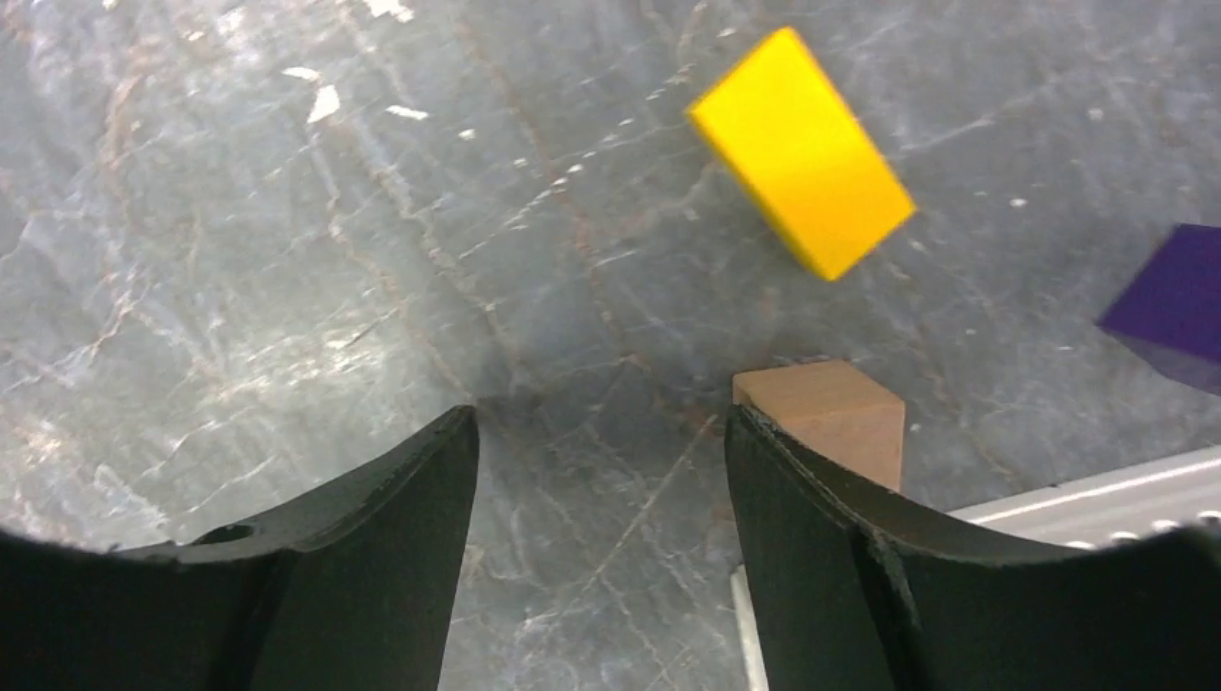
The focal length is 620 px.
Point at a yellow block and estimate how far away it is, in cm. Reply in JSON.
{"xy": [773, 118], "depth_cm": 12.9}
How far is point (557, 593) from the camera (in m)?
0.175
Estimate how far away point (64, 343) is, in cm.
14.1
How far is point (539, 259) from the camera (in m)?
0.146
